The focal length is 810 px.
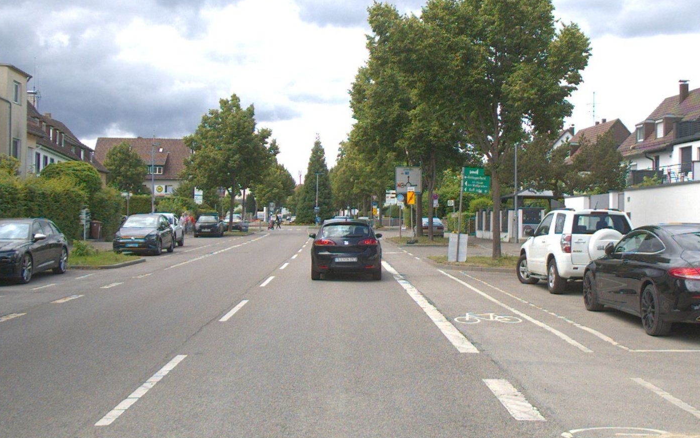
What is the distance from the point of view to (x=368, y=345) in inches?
384

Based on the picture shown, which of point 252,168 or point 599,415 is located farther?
point 252,168

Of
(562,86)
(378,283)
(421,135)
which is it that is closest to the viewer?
(378,283)

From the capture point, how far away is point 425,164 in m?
43.8

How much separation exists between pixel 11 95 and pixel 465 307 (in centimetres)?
3405

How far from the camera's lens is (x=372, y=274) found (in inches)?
757

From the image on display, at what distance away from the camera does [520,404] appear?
6660 millimetres

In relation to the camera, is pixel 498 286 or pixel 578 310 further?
pixel 498 286

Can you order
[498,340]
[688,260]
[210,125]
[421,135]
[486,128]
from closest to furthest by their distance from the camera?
[688,260], [498,340], [486,128], [421,135], [210,125]

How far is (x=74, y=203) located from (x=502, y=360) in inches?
1277

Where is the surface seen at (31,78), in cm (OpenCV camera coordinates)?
(-1689, -710, 4329)

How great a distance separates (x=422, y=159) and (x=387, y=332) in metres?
33.4

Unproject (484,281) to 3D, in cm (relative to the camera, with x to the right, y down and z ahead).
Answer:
(323, 142, 1933)

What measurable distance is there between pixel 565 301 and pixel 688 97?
55450mm

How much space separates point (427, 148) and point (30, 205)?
2048 centimetres

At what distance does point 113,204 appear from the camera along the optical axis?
44.7m

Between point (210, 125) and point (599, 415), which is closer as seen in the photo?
point (599, 415)

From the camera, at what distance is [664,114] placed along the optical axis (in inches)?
2595

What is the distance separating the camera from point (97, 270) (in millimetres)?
23691

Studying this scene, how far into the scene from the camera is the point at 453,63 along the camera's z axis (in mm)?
23990

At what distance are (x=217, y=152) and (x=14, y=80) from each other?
27512mm

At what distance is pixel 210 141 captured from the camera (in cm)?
6917

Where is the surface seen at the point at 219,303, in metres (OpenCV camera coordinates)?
(-2.36, 1.45, 14.71)
